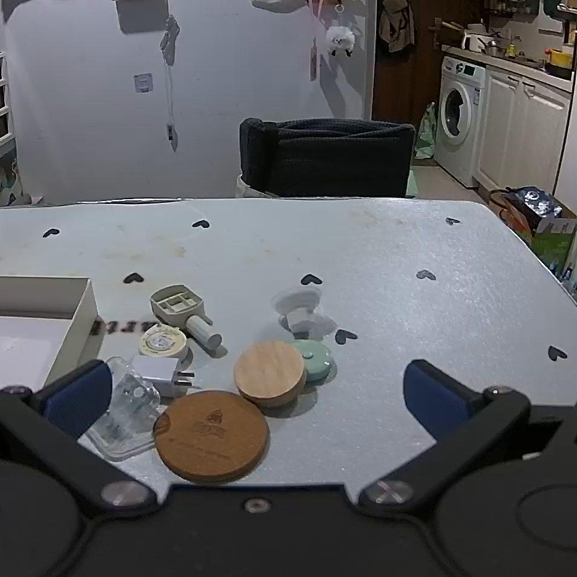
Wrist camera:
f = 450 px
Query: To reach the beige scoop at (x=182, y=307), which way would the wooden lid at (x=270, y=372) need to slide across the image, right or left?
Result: left
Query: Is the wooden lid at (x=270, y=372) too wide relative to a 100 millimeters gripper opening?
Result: No.
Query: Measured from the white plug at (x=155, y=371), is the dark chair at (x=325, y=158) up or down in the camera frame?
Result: up
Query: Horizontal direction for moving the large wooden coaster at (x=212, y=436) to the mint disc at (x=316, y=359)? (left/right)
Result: right
